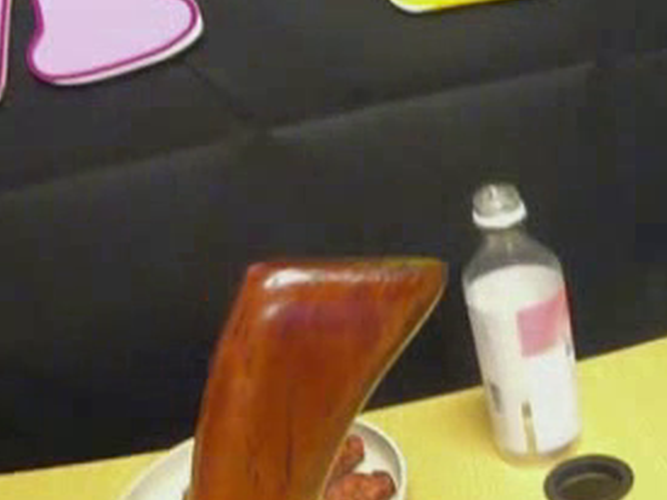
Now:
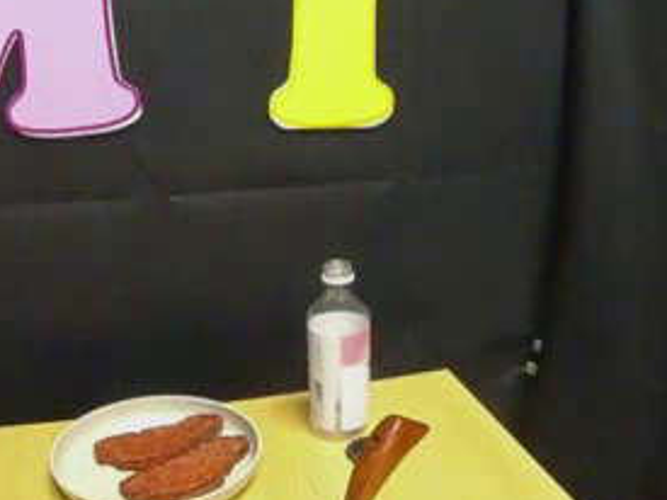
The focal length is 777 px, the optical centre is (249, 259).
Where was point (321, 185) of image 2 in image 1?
[481, 83]
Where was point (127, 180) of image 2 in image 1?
[209, 119]
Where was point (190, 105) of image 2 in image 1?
[268, 3]
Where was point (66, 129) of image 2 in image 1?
[110, 66]
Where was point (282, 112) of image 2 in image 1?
out of view
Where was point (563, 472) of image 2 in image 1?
out of view
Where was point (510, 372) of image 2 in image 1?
out of view
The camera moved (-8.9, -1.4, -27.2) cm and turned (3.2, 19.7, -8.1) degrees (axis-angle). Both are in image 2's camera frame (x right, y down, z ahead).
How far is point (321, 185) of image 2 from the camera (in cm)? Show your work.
In image 1: (481, 83)
Lens distortion: too large to triangulate
Estimated depth ≈ 91.2 cm
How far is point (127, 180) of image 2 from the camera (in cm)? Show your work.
In image 1: (209, 119)
Lens distortion: too large to triangulate
Estimated depth ≈ 86.0 cm
